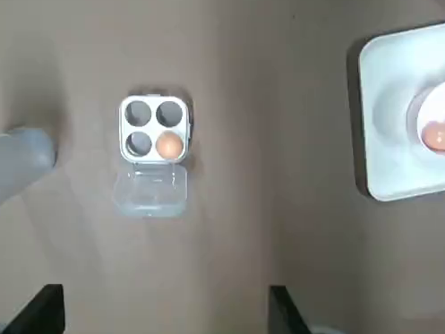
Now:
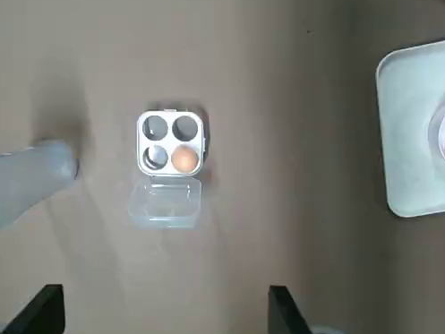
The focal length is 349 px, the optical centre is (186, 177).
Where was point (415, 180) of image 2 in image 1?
[394, 165]
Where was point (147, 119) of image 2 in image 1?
[129, 104]
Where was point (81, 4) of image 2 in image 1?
out of view
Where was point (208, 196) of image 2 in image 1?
[193, 183]
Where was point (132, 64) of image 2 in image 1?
[113, 46]
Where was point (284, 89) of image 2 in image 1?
[269, 74]
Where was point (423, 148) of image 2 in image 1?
[402, 133]
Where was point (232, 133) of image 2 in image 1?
[216, 119]
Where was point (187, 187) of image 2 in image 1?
[172, 174]
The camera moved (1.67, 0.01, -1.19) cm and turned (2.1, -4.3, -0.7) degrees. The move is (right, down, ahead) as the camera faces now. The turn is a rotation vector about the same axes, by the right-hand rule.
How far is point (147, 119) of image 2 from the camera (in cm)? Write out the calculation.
In image 1: (129, 104)
Lens distortion: small
With the camera's turn undone = (129, 104) rotated by (-2.1, 4.3, 0.7) degrees = (157, 117)
Disparity in x = 157 − 147 = 10 px
Pixels from centre = 157 − 186 = -29 px
Depth = (focal length × move right − pixels from centre × move ahead) ÷ disparity = (349 × 1.67 − (-29) × (-1.19)) ÷ 10 = (582.83 − 34.51) ÷ 10 = 548.32 ÷ 10 = 54.8 cm
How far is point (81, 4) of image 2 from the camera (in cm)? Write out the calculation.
In image 1: out of view, so can't triangulate
Estimated depth ≈ 54.2 cm
